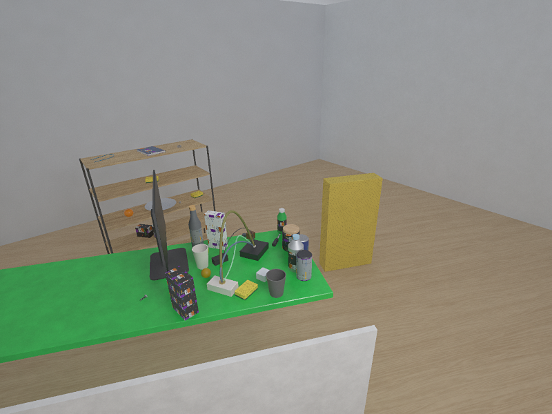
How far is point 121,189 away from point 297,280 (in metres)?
1.596

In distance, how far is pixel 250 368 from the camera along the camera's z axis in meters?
0.904

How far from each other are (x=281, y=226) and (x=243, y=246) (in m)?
0.256

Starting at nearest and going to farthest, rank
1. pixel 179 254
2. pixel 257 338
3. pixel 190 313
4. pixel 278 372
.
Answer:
pixel 278 372 → pixel 190 313 → pixel 179 254 → pixel 257 338

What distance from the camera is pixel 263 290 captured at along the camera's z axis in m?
1.292

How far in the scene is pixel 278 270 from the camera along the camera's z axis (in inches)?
50.06

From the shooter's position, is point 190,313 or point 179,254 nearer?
point 190,313

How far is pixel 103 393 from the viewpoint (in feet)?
2.648

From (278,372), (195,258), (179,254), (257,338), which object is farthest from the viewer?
(257,338)

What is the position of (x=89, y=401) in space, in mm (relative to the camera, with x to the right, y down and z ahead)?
(-482, 501, 806)

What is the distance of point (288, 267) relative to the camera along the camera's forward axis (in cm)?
142.6

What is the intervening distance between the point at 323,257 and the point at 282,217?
129.4 cm

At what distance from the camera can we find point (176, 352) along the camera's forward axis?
6.862 ft

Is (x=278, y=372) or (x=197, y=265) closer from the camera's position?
(x=278, y=372)

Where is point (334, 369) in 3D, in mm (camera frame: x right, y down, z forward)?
(189, 521, 1001)

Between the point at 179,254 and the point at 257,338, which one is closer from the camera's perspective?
the point at 179,254

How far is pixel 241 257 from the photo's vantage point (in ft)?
4.960

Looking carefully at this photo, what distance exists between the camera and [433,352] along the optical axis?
80.71 inches

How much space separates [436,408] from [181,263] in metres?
1.602

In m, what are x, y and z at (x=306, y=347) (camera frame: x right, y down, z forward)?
(0.089, 0.415, 0.923)

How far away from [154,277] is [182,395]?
1.987 feet

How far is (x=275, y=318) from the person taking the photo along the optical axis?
2.350 m

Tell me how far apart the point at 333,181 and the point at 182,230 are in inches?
52.06
